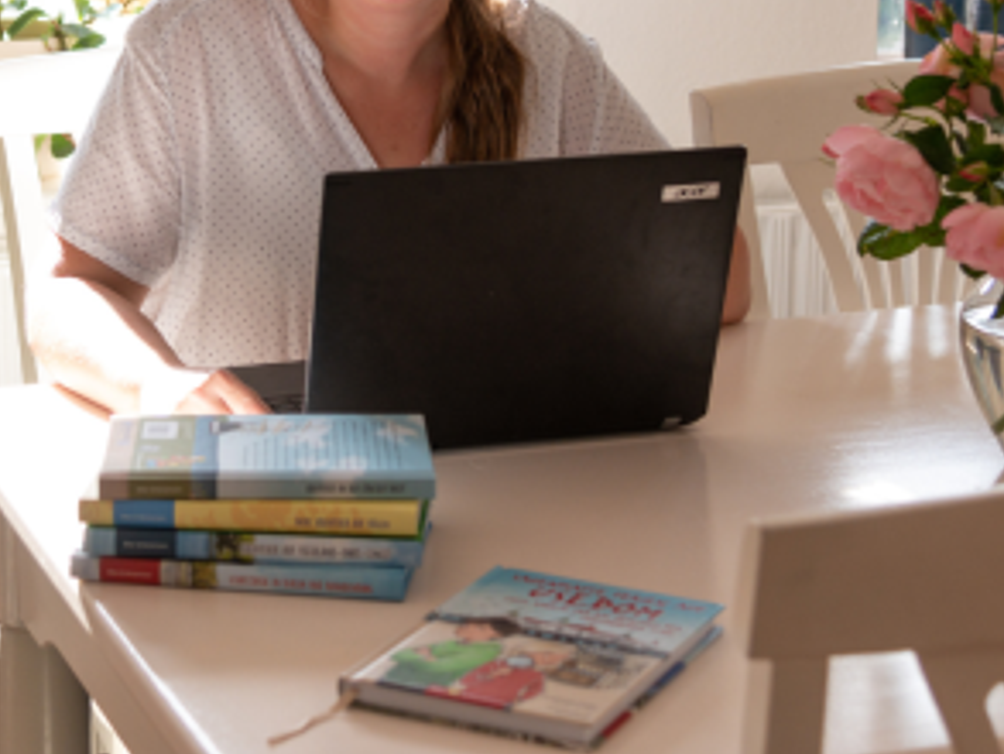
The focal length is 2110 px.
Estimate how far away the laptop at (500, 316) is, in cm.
151.6
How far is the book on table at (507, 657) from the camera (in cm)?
120.7
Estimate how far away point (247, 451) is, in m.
1.35
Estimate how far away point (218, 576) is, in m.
1.31
